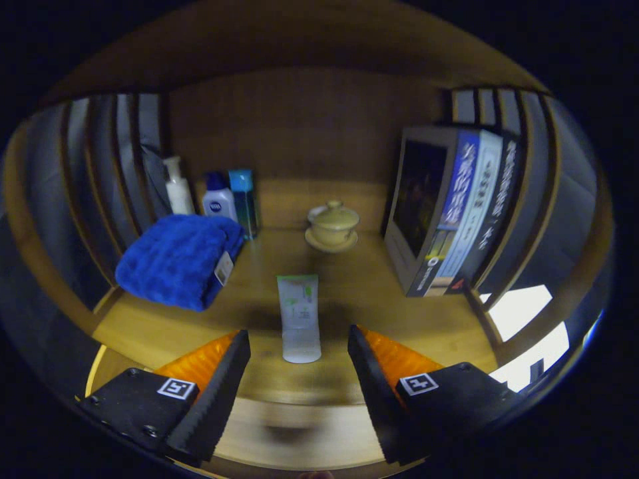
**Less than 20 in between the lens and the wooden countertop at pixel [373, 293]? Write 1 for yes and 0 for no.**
1

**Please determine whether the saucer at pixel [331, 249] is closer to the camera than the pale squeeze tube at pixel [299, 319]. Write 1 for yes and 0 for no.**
0

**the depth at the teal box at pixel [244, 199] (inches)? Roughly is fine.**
The depth is 14 in.

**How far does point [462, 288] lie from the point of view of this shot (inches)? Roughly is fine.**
Maybe 11 in.

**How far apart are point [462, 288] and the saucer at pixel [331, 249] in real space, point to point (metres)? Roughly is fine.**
Roughly 0.23 m in a straight line.

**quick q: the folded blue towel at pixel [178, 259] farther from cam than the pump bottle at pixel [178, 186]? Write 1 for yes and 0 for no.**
0

